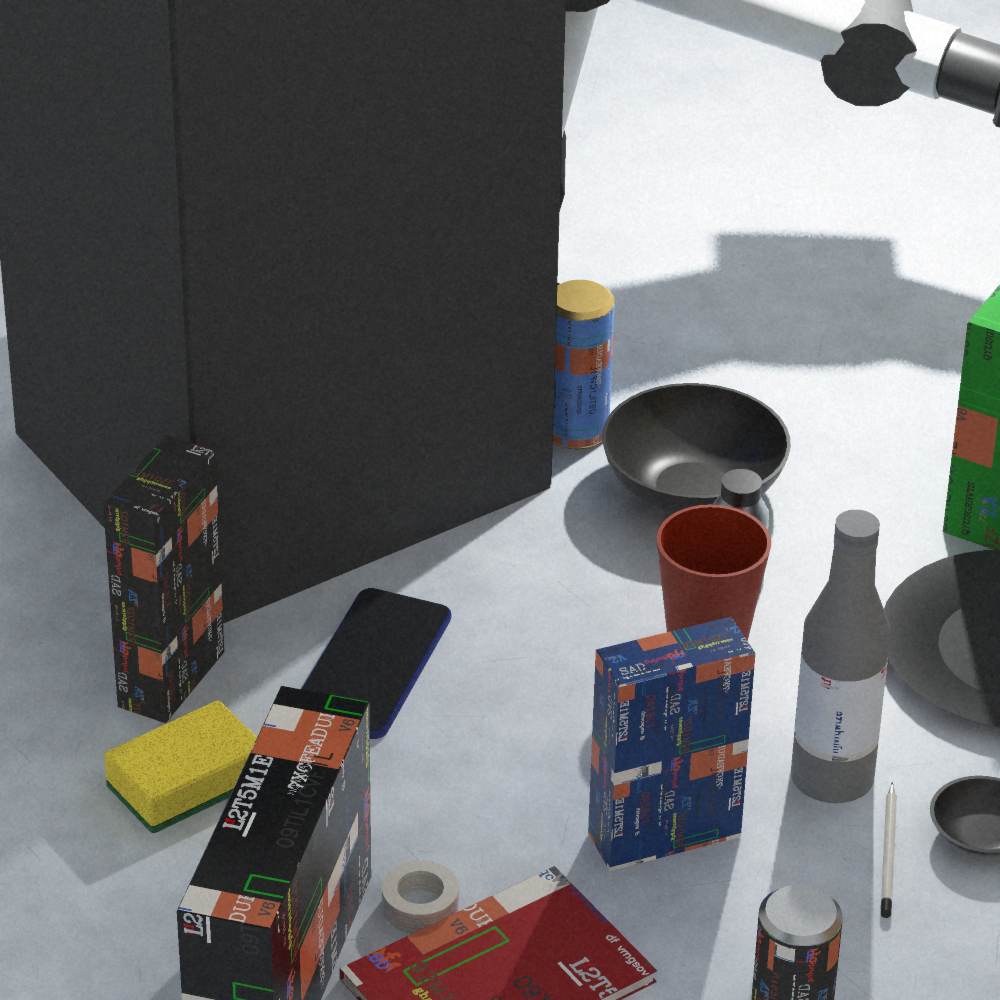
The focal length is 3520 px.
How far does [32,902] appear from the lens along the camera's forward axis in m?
2.406

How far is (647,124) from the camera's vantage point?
3.193 m

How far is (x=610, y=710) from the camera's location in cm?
235.8

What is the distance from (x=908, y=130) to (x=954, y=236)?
6.77 inches

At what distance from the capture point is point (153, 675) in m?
2.525

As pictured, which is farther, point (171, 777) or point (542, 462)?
point (542, 462)

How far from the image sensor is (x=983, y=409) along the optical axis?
2649 mm

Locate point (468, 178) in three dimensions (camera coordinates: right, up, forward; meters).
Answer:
(-0.023, 0.232, 2.538)

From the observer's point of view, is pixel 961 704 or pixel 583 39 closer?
pixel 961 704

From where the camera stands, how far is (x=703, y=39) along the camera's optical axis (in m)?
3.311

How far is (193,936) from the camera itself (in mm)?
2185

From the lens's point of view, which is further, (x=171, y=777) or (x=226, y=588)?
(x=226, y=588)

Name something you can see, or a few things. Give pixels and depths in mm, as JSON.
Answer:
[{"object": "box", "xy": [670, 742], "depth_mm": 2382}, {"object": "phone", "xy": [380, 653], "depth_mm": 2602}]

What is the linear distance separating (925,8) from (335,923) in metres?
1.368

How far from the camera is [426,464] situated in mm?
2675

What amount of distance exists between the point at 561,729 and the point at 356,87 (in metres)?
0.489

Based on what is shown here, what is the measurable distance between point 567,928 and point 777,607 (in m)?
0.389

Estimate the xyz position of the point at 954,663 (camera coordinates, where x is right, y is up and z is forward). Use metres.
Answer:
(0.337, -0.121, 2.609)
